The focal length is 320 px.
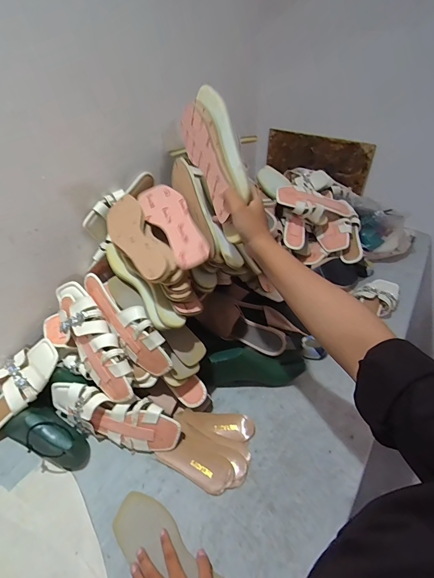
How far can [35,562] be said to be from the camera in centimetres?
50.0

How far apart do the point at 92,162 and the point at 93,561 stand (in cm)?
72.3

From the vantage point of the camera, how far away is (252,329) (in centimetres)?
71.6

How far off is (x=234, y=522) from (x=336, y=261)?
0.642m

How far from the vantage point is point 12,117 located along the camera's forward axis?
20.94 inches

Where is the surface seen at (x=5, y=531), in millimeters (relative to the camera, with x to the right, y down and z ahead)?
(-354, 405, 530)

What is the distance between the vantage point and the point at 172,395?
2.144 ft

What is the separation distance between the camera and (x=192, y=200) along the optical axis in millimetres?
591

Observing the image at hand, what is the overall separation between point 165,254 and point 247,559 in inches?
19.85

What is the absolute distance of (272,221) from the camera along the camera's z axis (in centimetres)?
78.4

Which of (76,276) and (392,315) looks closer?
(76,276)

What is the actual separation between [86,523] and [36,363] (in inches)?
12.00

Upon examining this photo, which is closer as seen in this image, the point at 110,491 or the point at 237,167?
the point at 237,167

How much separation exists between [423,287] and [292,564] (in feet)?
3.449

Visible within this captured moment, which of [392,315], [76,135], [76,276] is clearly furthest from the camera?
[392,315]

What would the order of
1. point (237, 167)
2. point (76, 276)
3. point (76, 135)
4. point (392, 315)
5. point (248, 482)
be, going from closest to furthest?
point (237, 167) < point (248, 482) < point (76, 135) < point (76, 276) < point (392, 315)

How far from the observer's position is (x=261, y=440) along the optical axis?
623 mm

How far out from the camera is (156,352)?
0.596 m

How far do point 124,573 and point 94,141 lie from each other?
77.3cm

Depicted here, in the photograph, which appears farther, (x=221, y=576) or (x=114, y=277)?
(x=114, y=277)

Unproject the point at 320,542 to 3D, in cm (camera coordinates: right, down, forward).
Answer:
(16.3, 39.9, 49.8)

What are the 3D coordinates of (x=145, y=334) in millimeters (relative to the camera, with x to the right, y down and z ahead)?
(-133, 85, 589)

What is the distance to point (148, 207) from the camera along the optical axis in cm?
63.0
